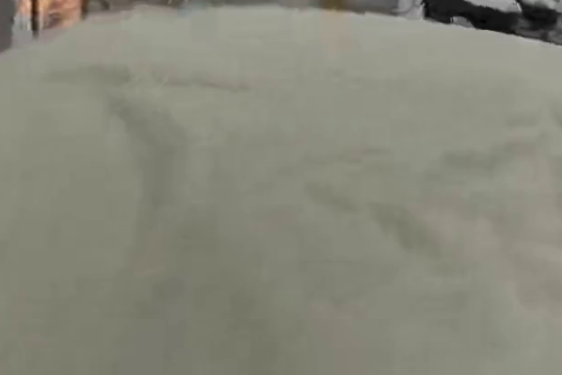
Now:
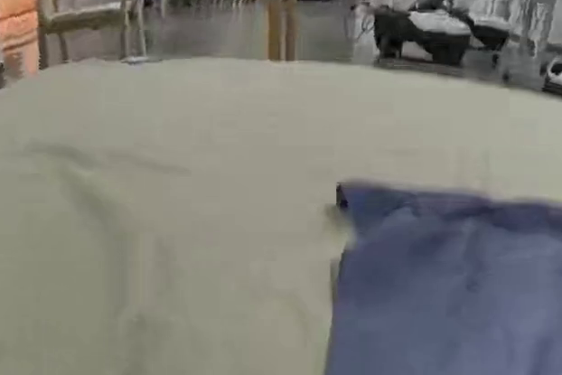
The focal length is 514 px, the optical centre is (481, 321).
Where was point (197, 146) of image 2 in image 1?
[252, 69]
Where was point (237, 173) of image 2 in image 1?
[299, 91]
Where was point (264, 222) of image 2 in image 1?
[335, 134]
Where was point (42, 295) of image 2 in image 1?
[53, 201]
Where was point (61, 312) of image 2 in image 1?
[74, 218]
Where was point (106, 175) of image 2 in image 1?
[146, 92]
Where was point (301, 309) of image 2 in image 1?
[389, 221]
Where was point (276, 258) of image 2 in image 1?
[352, 168]
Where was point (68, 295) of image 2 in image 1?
[85, 200]
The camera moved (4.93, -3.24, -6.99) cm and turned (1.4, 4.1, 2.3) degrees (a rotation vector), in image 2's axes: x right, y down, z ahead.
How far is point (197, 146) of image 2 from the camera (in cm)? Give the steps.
Match in image 1: (252, 69)
Lens distortion: too large to triangulate
Depth by eye: about 48.7 cm
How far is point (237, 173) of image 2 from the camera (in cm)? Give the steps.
Match in image 1: (299, 91)
Lens distortion: too large to triangulate
Depth by eye: about 44.9 cm
